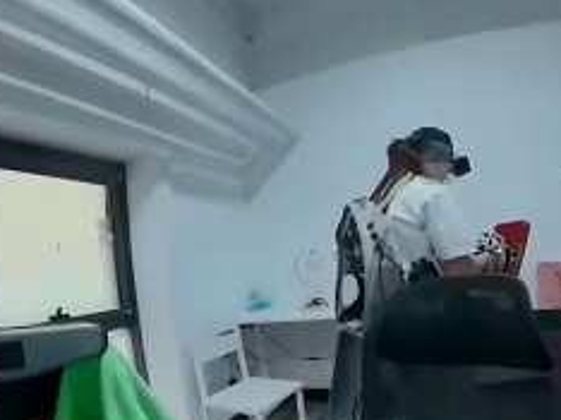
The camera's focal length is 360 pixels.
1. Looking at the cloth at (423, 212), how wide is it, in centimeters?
approx. 23.2 cm
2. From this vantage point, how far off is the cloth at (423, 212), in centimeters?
approx. 117.2 cm
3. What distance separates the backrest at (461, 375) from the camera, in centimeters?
approx. 67.2 cm
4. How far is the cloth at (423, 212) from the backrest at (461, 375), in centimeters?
approx. 63.3 cm
